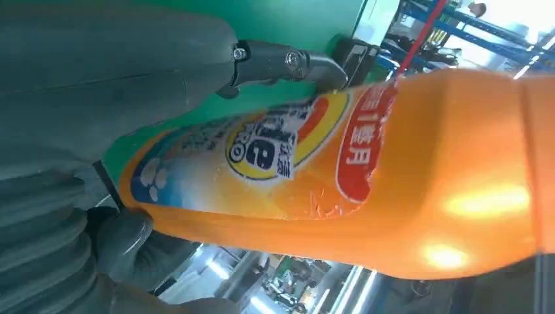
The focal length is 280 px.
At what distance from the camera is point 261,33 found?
0.422 metres

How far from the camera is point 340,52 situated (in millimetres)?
751
